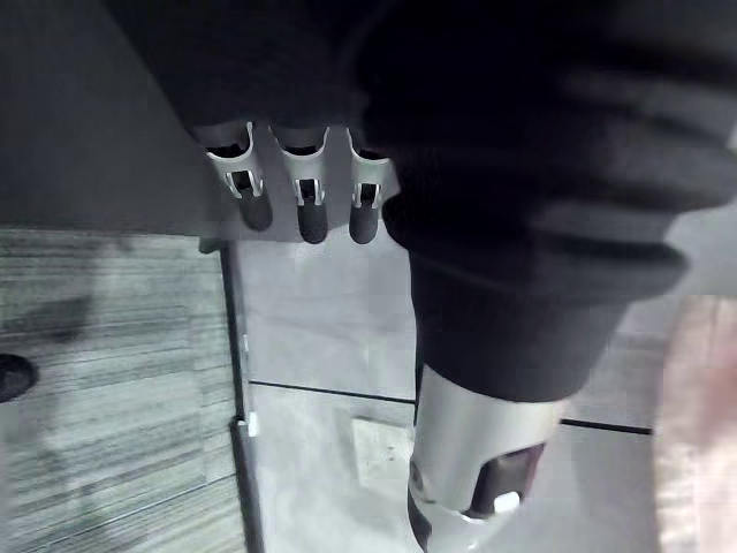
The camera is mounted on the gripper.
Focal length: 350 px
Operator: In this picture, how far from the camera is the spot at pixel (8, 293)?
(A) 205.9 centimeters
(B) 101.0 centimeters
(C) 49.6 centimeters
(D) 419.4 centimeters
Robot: C
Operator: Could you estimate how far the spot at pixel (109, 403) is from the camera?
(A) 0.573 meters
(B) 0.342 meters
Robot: A
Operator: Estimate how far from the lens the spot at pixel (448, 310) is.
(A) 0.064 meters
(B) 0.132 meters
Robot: A
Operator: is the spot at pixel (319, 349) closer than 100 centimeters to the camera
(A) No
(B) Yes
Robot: B
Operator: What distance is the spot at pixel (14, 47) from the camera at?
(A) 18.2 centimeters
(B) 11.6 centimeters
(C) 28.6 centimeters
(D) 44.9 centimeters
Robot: B
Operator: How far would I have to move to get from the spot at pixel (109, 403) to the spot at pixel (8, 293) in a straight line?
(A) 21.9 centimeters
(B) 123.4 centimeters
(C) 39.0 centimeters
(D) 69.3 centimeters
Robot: A
